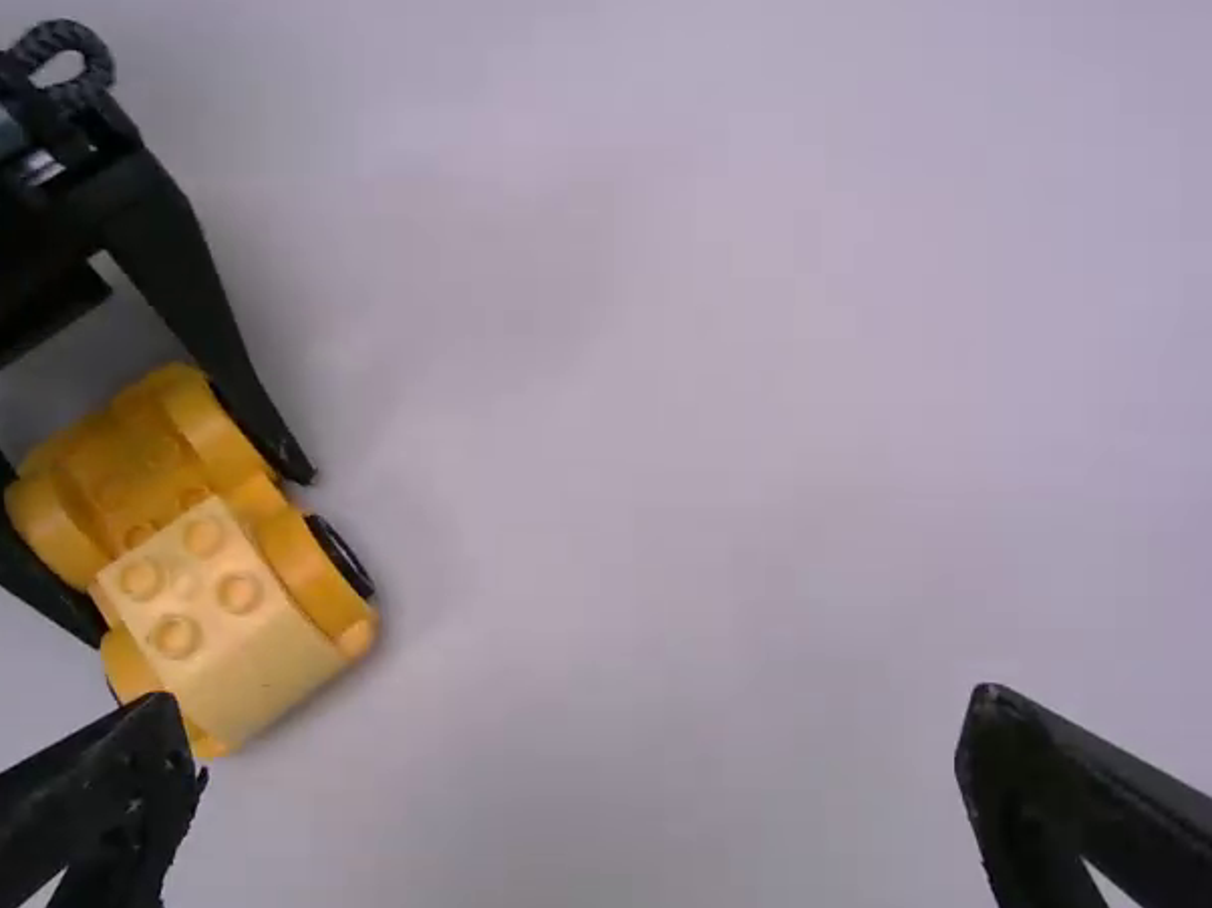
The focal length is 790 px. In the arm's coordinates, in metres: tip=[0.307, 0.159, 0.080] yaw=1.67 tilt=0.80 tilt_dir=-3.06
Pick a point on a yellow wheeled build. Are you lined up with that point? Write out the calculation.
Yellow wheeled build: at (230, 594)
Going straight down, the gripper lands at: (570, 731)
Error right in the image ≈ -0.076 m
Error up in the image ≈ 0.030 m
Image right, in the arm's axes = (cos(yaw), sin(yaw)) = (cos(1.67), sin(1.67)) = (-0.099, 0.995)
Image up, in the arm's axes = (-sin(yaw), cos(yaw)) = (-0.995, -0.099)
Move = error right × image right + error up × image up = -0.076 × (-0.099, 0.995) + 0.030 × (-0.995, -0.099) = (-0.022, -0.079) m
Target = tip + move = (0.307, 0.159) + (-0.022, -0.079) = (0.285, 0.080) m
Distance to move = √((-0.022)² + (-0.079)²) = 0.082 m
Lined up (within 0.02 m)? 0.082 ≥ 0.02, so no
